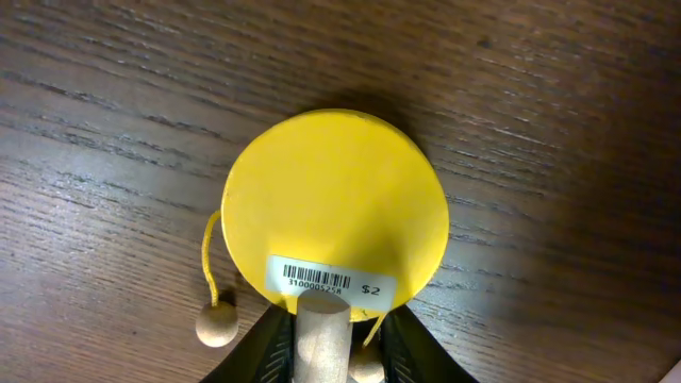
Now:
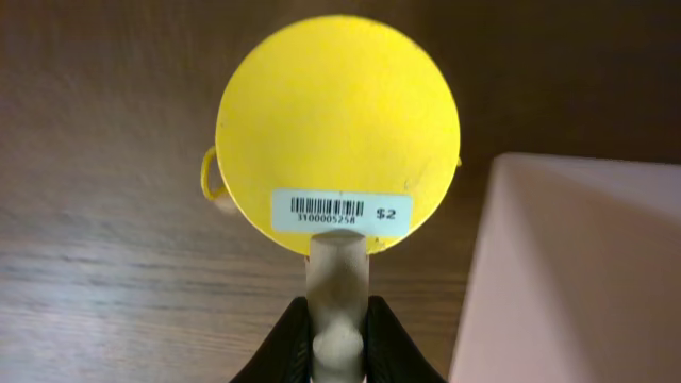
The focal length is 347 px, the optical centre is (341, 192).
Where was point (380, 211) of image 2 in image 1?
moved
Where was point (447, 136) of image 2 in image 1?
moved
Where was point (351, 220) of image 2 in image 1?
moved
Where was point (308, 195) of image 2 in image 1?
moved
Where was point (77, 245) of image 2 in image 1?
[40, 53]
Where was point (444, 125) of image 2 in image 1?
moved
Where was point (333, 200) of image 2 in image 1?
moved
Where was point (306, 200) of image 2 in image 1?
moved
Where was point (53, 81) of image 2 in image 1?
out of view
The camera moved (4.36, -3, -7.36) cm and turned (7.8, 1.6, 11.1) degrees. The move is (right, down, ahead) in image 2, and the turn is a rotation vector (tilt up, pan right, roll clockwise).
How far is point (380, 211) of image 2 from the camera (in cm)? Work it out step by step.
Same point in image 1: it moved, so can't triangulate
Estimated depth ~ 7.0 cm
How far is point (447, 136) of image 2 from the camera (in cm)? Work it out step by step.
Same point in image 1: it moved, so can't triangulate
Estimated depth ~ 6.6 cm
